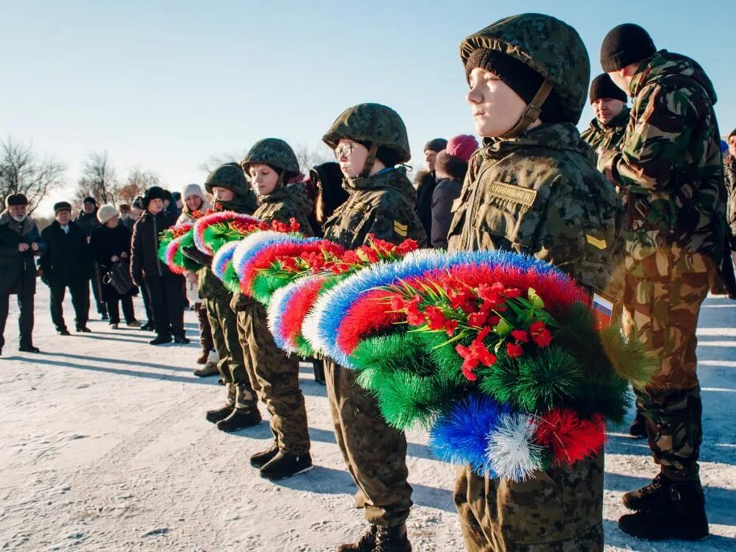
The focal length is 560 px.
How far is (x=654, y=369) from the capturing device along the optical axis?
134 cm

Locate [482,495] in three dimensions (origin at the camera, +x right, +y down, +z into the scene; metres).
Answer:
(0.33, 0.64, 1.63)

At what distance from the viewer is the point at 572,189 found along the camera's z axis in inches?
69.2

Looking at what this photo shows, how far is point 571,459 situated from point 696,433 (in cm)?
208

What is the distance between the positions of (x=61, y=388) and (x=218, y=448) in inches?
118

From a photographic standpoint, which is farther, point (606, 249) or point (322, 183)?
point (322, 183)

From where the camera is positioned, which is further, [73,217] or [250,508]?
[73,217]

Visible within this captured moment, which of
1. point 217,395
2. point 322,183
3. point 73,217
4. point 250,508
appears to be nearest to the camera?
point 250,508

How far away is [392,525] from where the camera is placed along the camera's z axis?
271 centimetres

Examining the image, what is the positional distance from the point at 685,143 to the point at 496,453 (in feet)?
7.63

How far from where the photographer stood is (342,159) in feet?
11.0

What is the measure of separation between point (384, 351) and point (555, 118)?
1.14 meters

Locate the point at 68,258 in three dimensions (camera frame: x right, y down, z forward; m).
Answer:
(-5.40, -0.32, 10.08)

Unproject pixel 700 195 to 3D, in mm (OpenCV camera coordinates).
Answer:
(1722, -417, 2944)

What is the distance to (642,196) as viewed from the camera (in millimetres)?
3026

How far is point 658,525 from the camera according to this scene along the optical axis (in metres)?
2.86

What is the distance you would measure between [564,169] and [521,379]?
0.84m

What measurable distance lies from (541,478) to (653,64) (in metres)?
2.45

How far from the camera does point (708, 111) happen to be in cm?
288

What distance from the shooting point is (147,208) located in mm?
8785

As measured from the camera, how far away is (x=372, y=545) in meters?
2.80

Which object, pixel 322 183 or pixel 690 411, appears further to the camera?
pixel 322 183

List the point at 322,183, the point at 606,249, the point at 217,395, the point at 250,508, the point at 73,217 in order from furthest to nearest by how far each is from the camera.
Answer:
the point at 73,217 → the point at 217,395 → the point at 322,183 → the point at 250,508 → the point at 606,249
